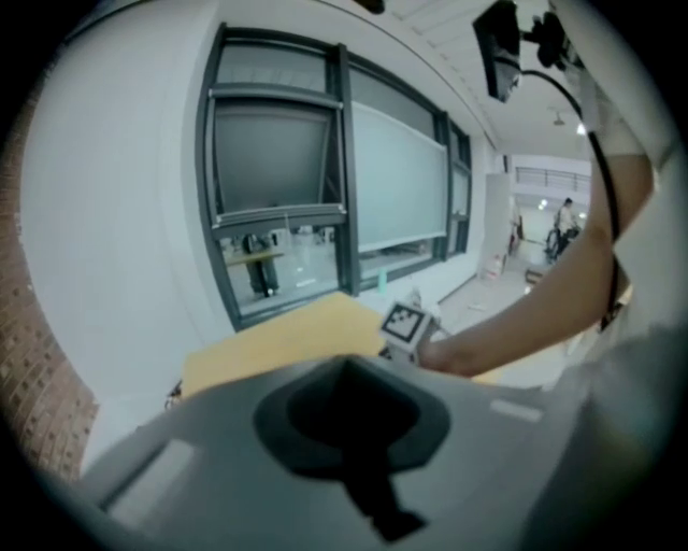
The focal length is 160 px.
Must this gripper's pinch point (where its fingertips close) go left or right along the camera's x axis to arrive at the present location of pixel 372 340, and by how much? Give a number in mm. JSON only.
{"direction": "right", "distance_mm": 66}

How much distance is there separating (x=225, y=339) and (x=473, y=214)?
3.395m

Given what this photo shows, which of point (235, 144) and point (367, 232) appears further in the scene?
point (367, 232)

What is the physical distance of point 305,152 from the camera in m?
1.039

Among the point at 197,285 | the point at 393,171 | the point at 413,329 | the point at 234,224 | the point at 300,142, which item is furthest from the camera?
the point at 393,171

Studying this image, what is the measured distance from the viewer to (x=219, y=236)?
744 millimetres

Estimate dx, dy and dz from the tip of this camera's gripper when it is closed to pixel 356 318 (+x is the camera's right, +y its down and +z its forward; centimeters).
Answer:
(2.7, 9.0, 41.3)

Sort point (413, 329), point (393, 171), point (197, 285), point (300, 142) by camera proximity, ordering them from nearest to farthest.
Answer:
1. point (413, 329)
2. point (197, 285)
3. point (300, 142)
4. point (393, 171)

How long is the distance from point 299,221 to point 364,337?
0.816 m

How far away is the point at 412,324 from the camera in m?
0.202

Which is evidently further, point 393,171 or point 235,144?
point 393,171

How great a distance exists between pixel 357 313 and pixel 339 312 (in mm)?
64

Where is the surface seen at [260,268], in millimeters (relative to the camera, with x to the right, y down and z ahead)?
(-1000, -72, 1779)

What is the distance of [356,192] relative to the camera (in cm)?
110.1

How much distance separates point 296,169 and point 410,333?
1.304 m

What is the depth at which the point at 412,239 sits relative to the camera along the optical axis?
1694 mm

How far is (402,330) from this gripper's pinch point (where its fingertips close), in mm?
117

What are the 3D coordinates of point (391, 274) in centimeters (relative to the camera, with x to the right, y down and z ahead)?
(48.6, 0.4, 166.8)

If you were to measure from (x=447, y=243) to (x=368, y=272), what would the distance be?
132.2 cm

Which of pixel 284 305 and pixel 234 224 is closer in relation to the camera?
pixel 234 224

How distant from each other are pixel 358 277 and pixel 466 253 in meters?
2.398

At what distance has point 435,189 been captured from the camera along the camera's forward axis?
5.606 feet

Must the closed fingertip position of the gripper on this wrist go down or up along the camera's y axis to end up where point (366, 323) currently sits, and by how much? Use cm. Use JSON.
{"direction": "down", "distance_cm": 10.0}

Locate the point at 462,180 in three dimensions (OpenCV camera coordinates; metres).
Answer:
(1.861, -1.503, 2.032)

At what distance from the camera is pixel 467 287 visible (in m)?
2.036

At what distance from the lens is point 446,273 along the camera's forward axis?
1.843 metres

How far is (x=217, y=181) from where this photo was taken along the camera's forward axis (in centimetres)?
81.4
